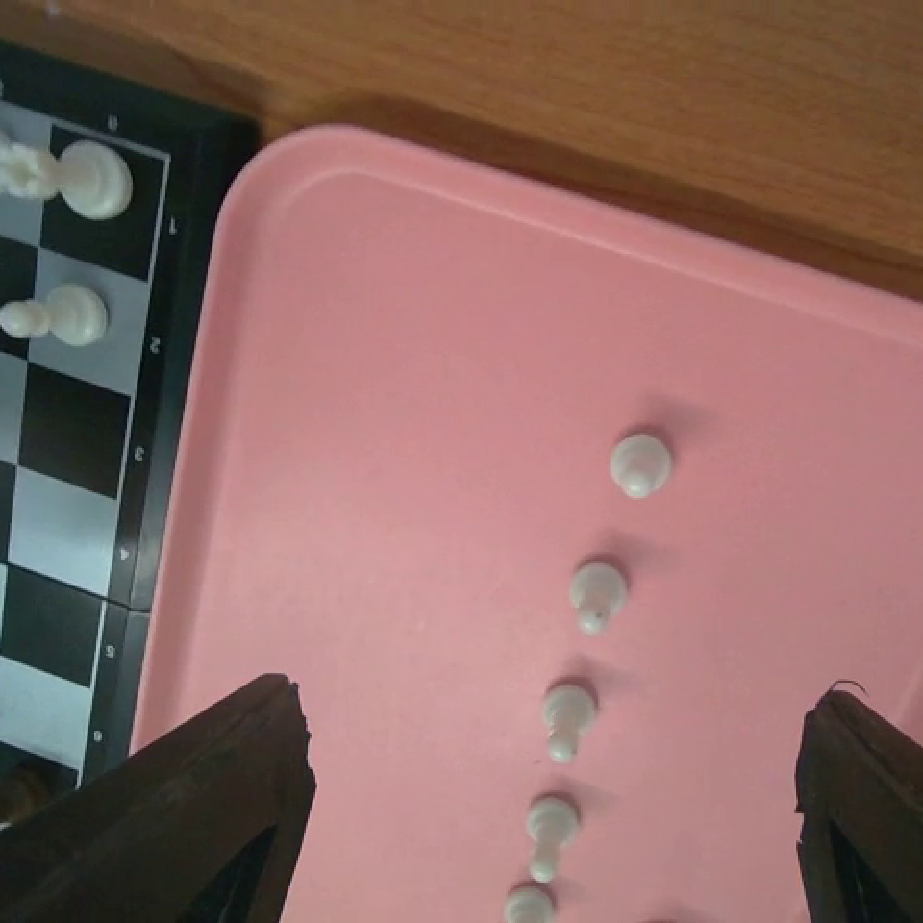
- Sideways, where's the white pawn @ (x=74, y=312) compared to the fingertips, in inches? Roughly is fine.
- 5 inches left
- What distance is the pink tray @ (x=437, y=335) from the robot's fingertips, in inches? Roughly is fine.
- 5 inches
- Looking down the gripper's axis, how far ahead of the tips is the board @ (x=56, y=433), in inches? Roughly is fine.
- 5 inches
